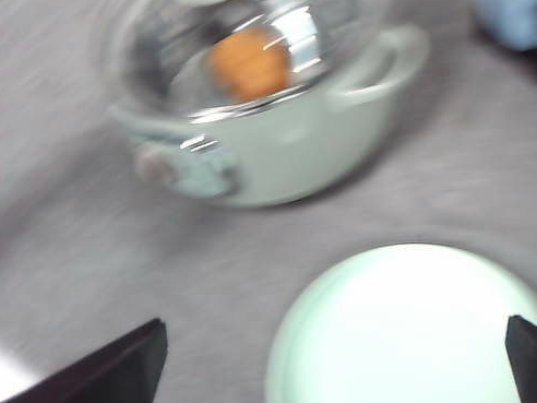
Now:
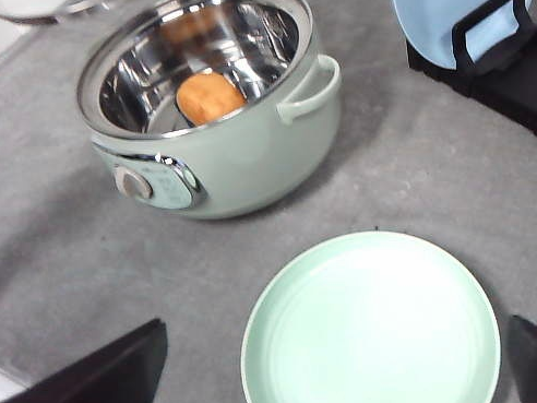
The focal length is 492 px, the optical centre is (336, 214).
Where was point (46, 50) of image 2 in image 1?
out of view
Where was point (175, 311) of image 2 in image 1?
[196, 310]
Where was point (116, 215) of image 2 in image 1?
[132, 188]
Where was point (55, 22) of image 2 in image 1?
out of view
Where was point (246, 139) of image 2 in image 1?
[290, 129]
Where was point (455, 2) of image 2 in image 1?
out of view
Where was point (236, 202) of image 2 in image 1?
[271, 194]
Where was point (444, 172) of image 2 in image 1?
[510, 174]
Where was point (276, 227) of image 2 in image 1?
[313, 222]
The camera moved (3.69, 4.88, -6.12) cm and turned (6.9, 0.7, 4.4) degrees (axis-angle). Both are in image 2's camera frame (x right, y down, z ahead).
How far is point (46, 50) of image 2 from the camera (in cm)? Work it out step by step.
Match in image 1: out of view, so can't triangulate
Depth by eye: about 81.6 cm
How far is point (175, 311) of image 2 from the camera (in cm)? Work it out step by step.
Match in image 1: (196, 310)
Lens distortion: small
Corrected for the turn = (196, 310) rotated by (-6.9, -0.7, -4.4) degrees = (195, 385)
Shift in y = 385 - 311 = 74 px
Pixels from centre = 385 - 214 = 171 px
Depth = (focal length * move down - pixels from centre * move ahead) / shift = (492 * 4.88 - 171 * (-6.12)) / 74 = (2400.96 - (-1046.52)) / 74 = 3447.48 / 74 = 46.6 cm
